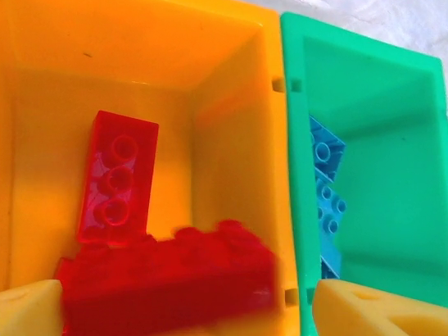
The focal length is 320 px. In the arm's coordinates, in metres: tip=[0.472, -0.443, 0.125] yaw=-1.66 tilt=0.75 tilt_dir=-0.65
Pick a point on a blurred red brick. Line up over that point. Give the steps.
Blurred red brick: pixel (167, 292)
Where the gripper would land: (182, 295)
Error right in the image: about -0.004 m
Error up in the image: about 0.002 m
Image right, in the arm's axes = (cos(yaw), sin(yaw)) = (cos(-1.66), sin(-1.66)) = (-0.089, -0.996)
Image up, in the arm's axes = (-sin(yaw), cos(yaw)) = (0.996, -0.089)
Move = error right * image right + error up * image up = -0.004 * (-0.089, -0.996) + 0.002 * (0.996, -0.089) = (0.002, 0.004) m
Goal = tip + move = (0.472, -0.443) + (0.002, 0.004) = (0.474, -0.439) m
Distance to move = sqrt(0.002^2 + 0.004^2) = 0.004 m
Lined up before moving (within 0.02 m)? 0.004 < 0.02, so yes
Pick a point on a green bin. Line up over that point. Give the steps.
Green bin: pixel (387, 142)
Where the gripper would land: (182, 295)
Error right in the image: about 0.164 m
Error up in the image: about 0.074 m
Image right, in the arm's axes = (cos(yaw), sin(yaw)) = (cos(-1.66), sin(-1.66)) = (-0.089, -0.996)
Image up, in the arm's axes = (-sin(yaw), cos(yaw)) = (0.996, -0.089)
Move = error right * image right + error up * image up = 0.164 * (-0.089, -0.996) + 0.074 * (0.996, -0.089) = (0.059, -0.170) m
Goal = tip + move = (0.472, -0.443) + (0.059, -0.170) = (0.531, -0.613) m
Distance to move = sqrt(0.059^2 + (-0.170)^2) = 0.180 m
Lined up before moving (within 0.02 m)? 0.180 >= 0.02, so no
